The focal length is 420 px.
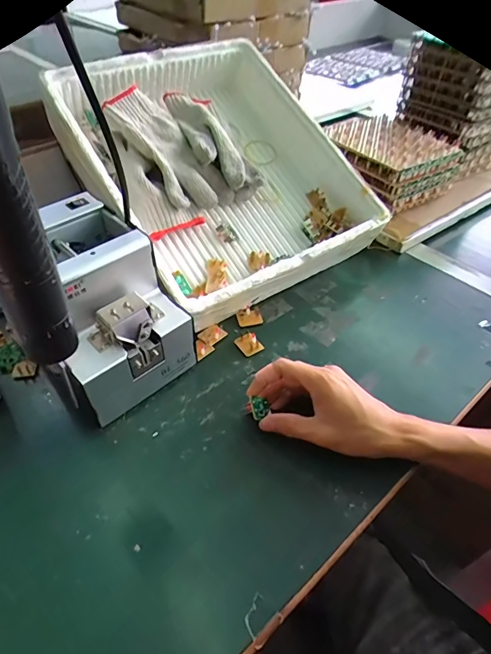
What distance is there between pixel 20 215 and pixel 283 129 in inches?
20.86

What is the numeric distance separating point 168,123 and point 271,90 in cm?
17.7

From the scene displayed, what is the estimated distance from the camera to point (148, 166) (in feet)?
1.75

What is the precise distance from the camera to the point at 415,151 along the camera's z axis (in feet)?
2.00

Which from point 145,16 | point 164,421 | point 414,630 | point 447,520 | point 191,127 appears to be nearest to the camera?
point 164,421

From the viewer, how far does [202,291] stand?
20.10 inches

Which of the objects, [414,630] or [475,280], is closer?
[414,630]

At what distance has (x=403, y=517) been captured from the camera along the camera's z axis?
105.0 centimetres

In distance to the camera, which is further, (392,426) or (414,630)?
(414,630)

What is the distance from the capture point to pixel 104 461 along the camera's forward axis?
0.41m

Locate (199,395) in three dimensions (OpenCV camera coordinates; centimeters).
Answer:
(-5.0, 7.3, 44.9)

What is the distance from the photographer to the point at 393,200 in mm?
613

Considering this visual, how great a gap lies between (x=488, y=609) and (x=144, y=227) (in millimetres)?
1083

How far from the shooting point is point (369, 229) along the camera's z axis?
1.777 feet

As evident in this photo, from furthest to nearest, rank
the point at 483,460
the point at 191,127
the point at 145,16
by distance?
the point at 145,16
the point at 191,127
the point at 483,460

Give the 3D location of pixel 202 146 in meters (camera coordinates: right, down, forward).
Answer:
(-0.055, -0.233, 0.539)

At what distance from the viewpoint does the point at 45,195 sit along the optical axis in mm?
653

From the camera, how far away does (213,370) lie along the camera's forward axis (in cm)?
47.6

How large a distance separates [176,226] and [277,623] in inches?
16.84

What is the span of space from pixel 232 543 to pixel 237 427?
104 mm

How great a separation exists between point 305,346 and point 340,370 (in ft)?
0.34

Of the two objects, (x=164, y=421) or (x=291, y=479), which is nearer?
(x=291, y=479)

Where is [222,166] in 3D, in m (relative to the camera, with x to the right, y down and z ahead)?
(-0.031, -0.214, 0.558)
